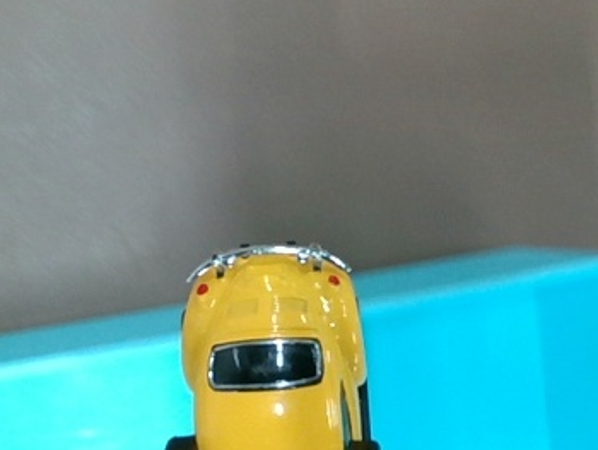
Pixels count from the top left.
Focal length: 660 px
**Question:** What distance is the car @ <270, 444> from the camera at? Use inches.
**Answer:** ~5.7 inches

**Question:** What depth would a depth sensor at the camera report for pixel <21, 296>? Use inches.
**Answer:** ~12.0 inches

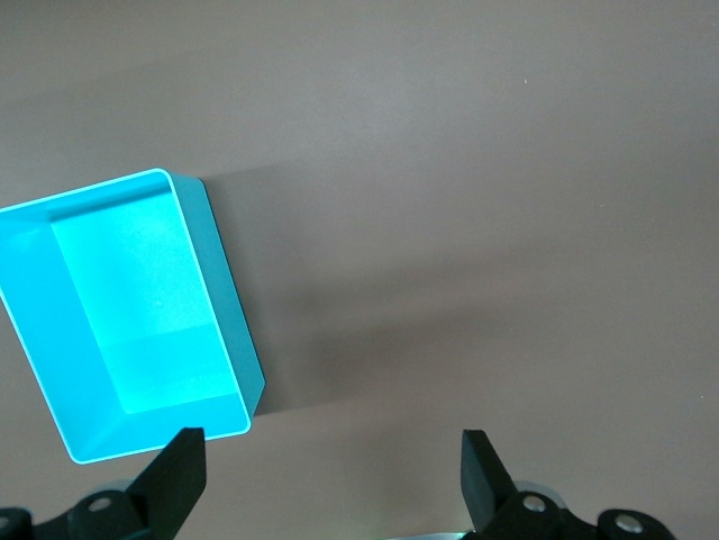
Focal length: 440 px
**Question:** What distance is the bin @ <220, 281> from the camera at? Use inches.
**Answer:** ~21.3 inches

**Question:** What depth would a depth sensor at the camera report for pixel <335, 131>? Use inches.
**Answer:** ~21.2 inches

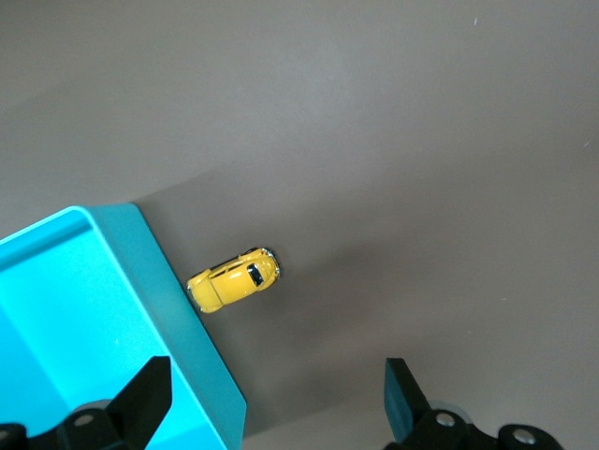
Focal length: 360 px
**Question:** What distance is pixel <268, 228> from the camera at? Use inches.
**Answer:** ~16.6 inches

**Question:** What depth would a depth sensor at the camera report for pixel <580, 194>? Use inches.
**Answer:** ~15.8 inches

